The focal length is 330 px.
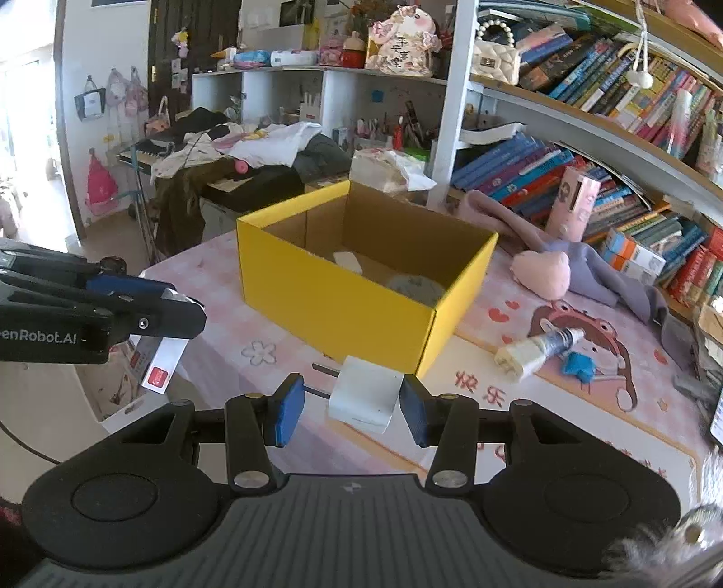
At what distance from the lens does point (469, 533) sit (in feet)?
0.137

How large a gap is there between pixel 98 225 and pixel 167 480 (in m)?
2.809

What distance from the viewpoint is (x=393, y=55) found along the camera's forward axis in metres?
0.607

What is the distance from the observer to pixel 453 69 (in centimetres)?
55.9

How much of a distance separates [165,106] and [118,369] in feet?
5.782

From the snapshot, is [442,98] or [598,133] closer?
[598,133]

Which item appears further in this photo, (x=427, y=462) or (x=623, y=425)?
(x=623, y=425)

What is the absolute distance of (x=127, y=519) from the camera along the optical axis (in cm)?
3.8

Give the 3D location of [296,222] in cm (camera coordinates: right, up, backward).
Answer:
(-7.0, 10.4, -43.2)

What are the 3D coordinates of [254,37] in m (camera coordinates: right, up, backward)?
(-0.424, 1.182, -1.124)

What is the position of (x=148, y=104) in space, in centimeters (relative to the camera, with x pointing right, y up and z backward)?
(-149.3, 146.8, -186.7)

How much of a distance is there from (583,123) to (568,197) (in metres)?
0.203

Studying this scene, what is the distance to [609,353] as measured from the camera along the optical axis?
1.334 feet

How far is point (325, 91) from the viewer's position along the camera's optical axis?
0.856 metres

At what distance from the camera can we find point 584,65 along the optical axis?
44.3cm

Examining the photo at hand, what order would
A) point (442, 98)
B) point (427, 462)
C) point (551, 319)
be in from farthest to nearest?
point (442, 98), point (551, 319), point (427, 462)

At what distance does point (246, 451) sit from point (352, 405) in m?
0.066

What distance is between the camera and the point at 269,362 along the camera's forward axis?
1.143 ft

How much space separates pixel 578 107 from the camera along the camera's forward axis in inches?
19.82

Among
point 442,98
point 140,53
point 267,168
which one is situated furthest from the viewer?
point 140,53

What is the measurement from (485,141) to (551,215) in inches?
8.48

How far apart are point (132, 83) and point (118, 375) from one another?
6.826 ft
